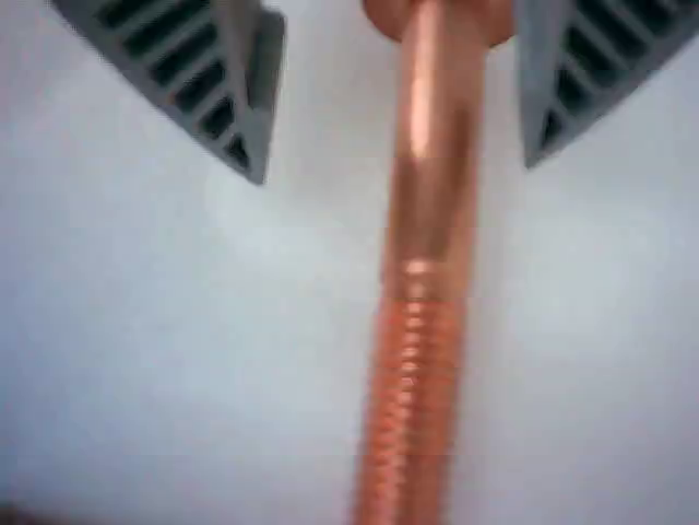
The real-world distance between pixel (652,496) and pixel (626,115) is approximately 13 cm.
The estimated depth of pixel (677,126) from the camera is 13 cm.
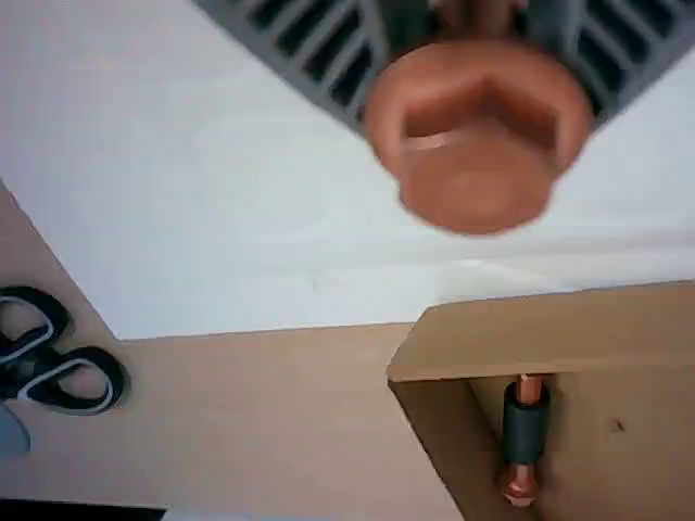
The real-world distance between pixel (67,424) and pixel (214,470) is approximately 8 cm.
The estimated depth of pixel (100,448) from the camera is 26 cm.
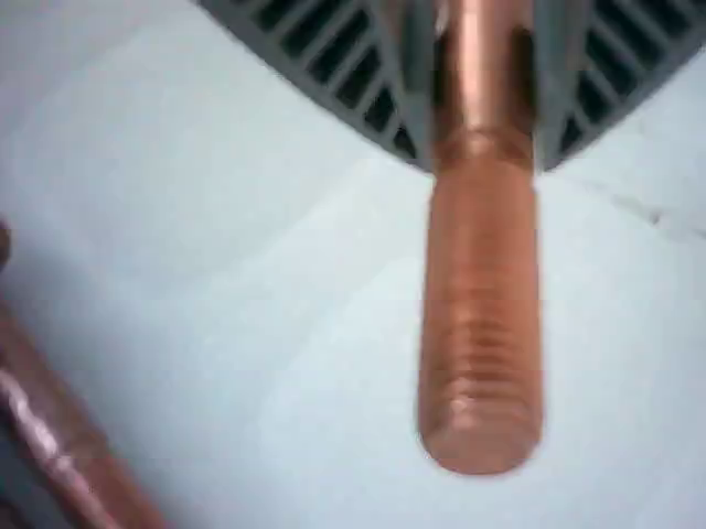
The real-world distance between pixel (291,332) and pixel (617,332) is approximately 13 cm.
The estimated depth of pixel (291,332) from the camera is 21 cm.
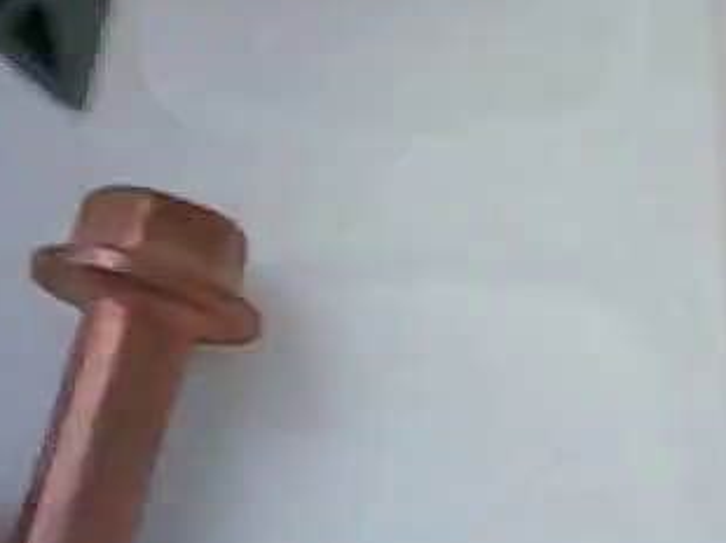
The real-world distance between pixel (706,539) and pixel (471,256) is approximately 8 cm.
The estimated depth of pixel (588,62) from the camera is 21 cm.
